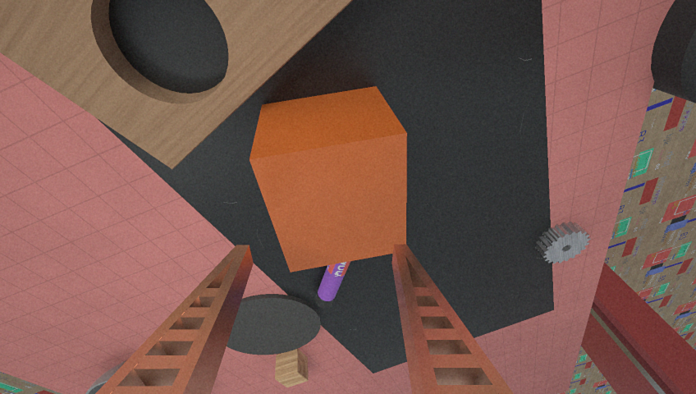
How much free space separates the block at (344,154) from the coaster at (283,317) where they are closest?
9.5 cm

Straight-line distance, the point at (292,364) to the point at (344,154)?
25.8 cm

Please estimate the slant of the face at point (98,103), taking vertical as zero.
90 deg

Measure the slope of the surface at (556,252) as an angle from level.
0 deg

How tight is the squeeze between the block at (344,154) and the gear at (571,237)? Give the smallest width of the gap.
15.1 cm

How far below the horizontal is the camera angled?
52 deg

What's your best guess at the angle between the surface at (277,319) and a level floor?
0 deg

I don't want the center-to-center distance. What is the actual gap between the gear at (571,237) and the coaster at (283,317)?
19.6 cm

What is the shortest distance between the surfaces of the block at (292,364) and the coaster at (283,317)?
0.5 cm

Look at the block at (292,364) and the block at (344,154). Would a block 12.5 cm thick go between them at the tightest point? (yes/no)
yes

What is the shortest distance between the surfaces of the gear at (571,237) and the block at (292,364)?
24.2 cm

